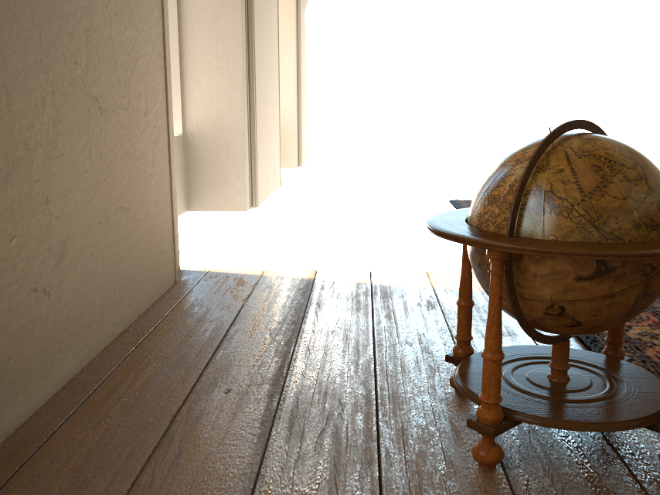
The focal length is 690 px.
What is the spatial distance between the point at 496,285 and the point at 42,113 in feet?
7.93

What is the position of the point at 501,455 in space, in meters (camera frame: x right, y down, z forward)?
(0.72, 0.87, 2.88)

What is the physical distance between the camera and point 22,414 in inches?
130

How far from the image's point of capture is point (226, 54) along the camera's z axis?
9.85 meters

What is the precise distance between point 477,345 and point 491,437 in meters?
1.59

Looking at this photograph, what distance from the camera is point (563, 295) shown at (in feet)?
9.08

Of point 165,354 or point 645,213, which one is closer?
point 645,213

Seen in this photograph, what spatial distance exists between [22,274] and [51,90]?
1009 mm

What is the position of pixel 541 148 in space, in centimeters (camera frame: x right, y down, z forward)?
(87, -41, 284)

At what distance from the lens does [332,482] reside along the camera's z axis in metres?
2.79

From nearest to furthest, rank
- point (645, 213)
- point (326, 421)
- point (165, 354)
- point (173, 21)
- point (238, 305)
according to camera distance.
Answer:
point (645, 213), point (326, 421), point (165, 354), point (238, 305), point (173, 21)

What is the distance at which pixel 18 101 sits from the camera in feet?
10.7

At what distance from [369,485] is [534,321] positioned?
0.99m

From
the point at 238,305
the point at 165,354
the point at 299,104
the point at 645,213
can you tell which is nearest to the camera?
the point at 645,213

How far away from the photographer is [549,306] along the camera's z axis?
112 inches

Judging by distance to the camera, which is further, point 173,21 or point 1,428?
point 173,21

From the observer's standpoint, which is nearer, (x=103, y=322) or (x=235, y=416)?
(x=235, y=416)

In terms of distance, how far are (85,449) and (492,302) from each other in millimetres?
1900

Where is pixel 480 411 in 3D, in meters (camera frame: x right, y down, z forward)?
(0.63, 0.69, 2.87)

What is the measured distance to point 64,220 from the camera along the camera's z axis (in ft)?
12.4

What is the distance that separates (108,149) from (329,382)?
6.82 ft

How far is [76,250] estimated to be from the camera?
155 inches

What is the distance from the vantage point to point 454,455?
302 centimetres
